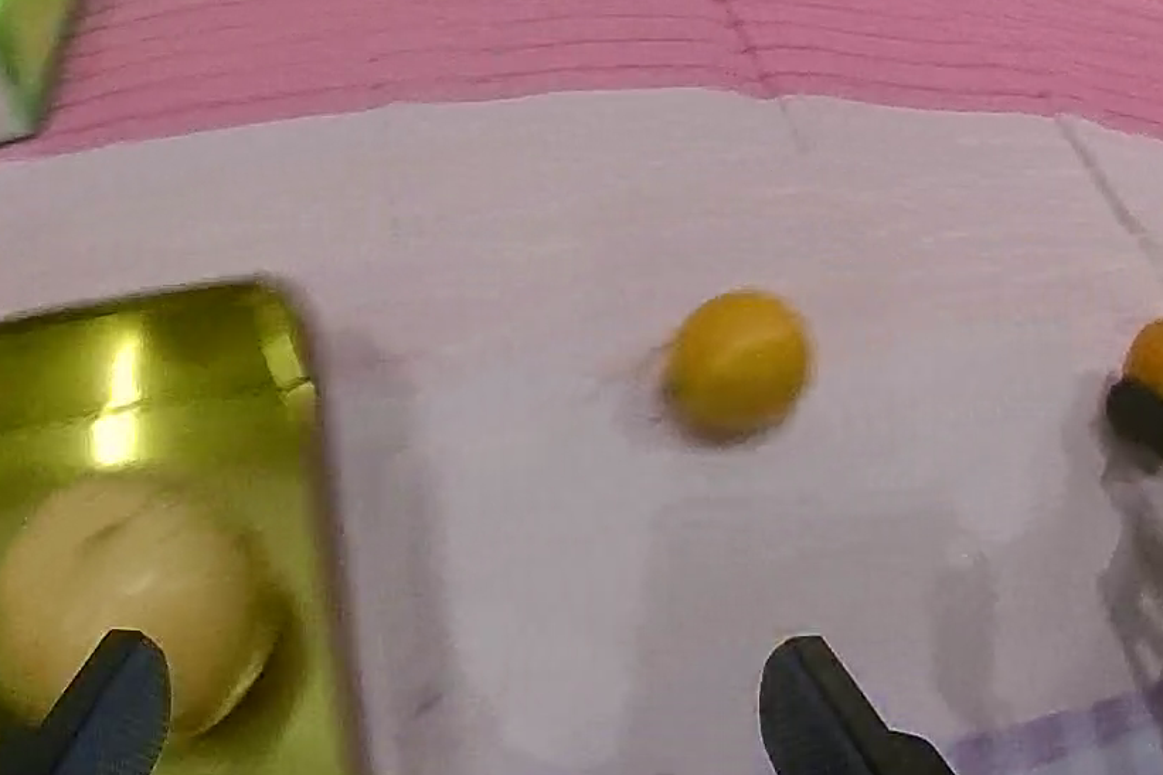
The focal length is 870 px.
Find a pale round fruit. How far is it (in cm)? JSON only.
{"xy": [106, 556], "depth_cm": 16.6}
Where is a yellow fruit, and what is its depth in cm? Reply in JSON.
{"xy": [737, 370], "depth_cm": 20.9}
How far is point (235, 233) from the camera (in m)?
0.280
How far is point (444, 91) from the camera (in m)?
0.315
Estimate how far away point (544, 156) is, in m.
0.292
